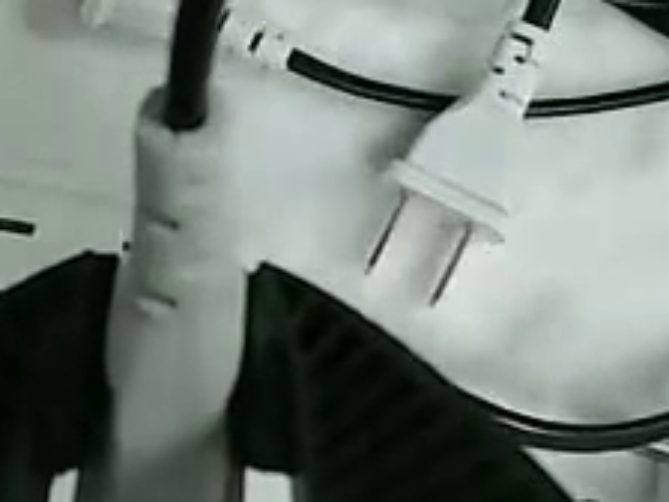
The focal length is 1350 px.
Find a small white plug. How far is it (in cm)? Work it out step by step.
Location: (461, 165)
Edges: (410, 147), (511, 171)
Span in the image = sqrt((511 - 410)**2 + (171 - 147)**2) = 104 px
Actual span ~ 1.8 cm
Distance = focal length * actual span / span in the image = 1350 * 1.8 / 104 = 23.4 cm
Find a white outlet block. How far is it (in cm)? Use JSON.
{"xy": [28, 228], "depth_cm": 23.7}
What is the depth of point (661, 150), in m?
0.249
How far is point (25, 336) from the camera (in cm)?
12.1
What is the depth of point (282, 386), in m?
0.121
